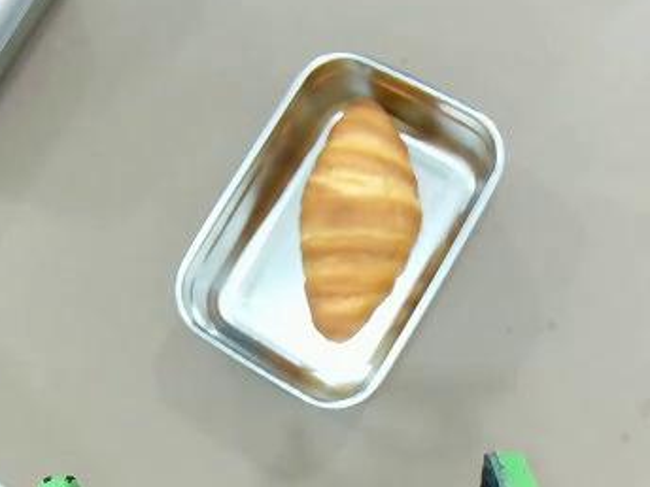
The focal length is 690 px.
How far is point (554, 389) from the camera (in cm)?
38.9
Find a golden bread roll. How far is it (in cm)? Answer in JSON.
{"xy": [361, 214], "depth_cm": 37.1}
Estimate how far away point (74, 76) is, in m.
0.472
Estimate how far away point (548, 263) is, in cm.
39.7
